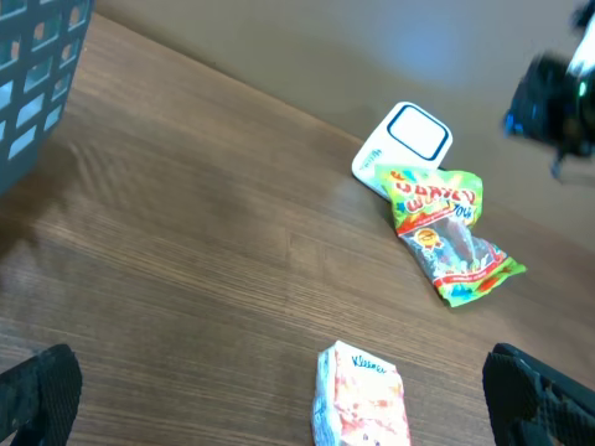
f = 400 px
Say which is more distant from the camera: the surface at (274, 26) or the surface at (233, 213).
[A] the surface at (233, 213)
[B] the surface at (274, 26)
[B]

Report the point-to-point distance between the surface at (445, 389) and the surface at (555, 263).
[A] 23 centimetres
[B] 12 centimetres
[C] 43 centimetres
[C]

From this vantage point, how far off is the surface at (445, 389)?
[A] 54 centimetres
[B] 32 centimetres
[B]

Would you say the surface at (58, 342) sits under 50 centimetres away from the camera?
[A] No
[B] Yes
[B]

